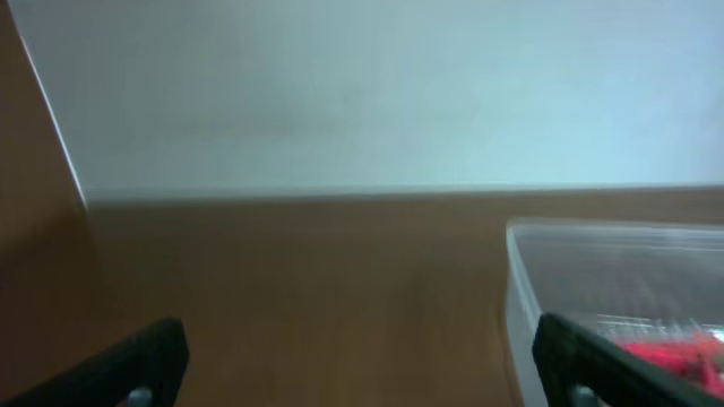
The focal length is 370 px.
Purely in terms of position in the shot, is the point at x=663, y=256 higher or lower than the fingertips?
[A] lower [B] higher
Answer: B
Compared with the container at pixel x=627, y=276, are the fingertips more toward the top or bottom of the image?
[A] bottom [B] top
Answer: A
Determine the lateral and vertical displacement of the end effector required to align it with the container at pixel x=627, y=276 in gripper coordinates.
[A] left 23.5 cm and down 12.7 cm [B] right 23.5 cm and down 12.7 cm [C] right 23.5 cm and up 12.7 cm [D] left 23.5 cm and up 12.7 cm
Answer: B
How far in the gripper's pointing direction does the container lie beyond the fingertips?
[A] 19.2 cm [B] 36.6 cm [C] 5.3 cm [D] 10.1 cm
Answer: A
